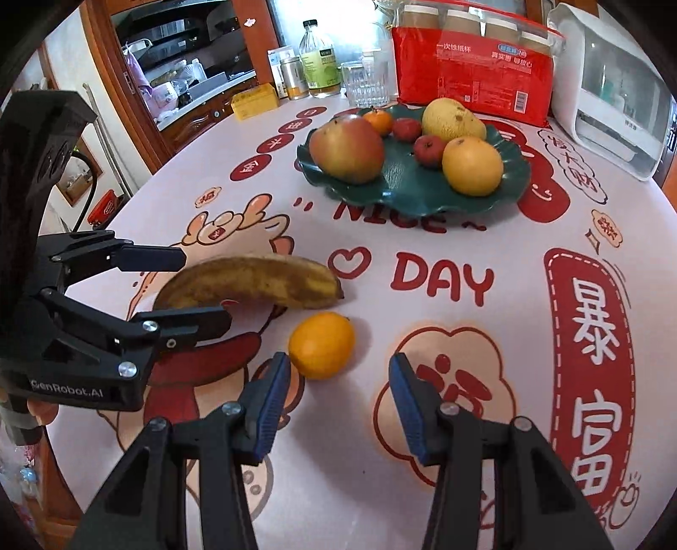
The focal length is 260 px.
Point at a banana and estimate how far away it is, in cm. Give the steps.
Location: (292, 281)
Edge pixels: (248, 255), (248, 300)
Span in the image = 300 - 255 = 45 px
True span ≈ 2.7 cm
Depth = focal length × true span / span in the image = 260 × 2.7 / 45 = 15.6 cm
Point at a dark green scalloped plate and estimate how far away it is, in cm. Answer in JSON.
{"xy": [407, 188], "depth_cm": 20.8}
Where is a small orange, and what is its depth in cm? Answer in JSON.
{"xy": [379, 119], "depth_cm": 25.1}
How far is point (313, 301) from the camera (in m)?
0.145
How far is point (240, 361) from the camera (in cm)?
15.1
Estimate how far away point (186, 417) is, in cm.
13.3
